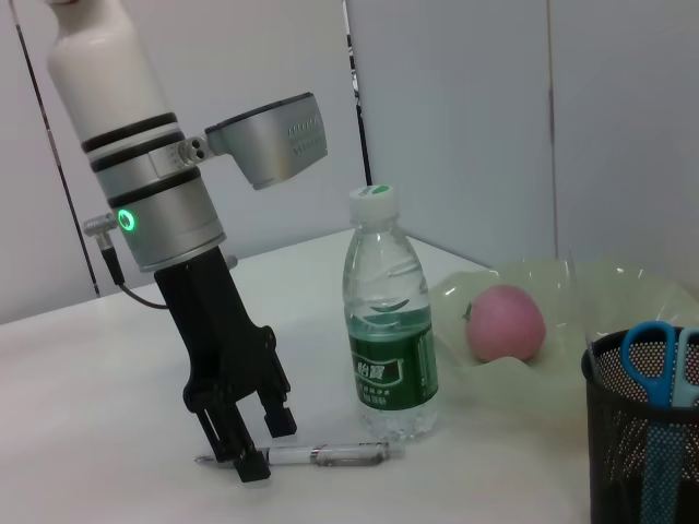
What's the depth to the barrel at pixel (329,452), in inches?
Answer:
The distance from the camera to the barrel at pixel (329,452) is 18.1 inches.
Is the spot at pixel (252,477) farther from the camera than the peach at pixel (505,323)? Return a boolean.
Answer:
false
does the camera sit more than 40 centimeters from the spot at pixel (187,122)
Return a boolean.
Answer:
true
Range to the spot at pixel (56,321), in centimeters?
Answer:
Looking through the camera, the spot at pixel (56,321) is about 79.6 centimeters away.
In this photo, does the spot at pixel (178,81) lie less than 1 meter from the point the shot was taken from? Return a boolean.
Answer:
true
